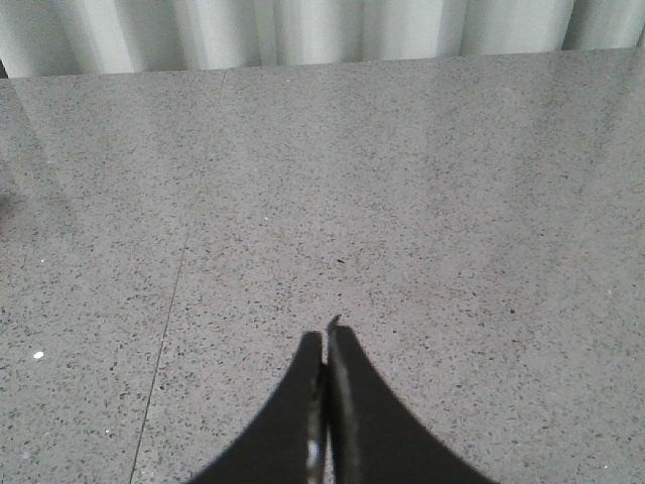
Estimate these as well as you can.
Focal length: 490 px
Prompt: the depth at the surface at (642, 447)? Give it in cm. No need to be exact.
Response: 27 centimeters.

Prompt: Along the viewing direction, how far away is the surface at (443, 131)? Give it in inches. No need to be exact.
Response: 20 inches.

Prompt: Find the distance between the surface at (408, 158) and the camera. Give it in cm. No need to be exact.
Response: 48 centimeters.

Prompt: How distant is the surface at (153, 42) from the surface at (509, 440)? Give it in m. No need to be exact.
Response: 0.58 meters.

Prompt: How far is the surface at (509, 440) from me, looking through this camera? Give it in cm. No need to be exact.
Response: 28 centimeters.

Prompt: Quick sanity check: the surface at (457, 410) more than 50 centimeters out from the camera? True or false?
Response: False.

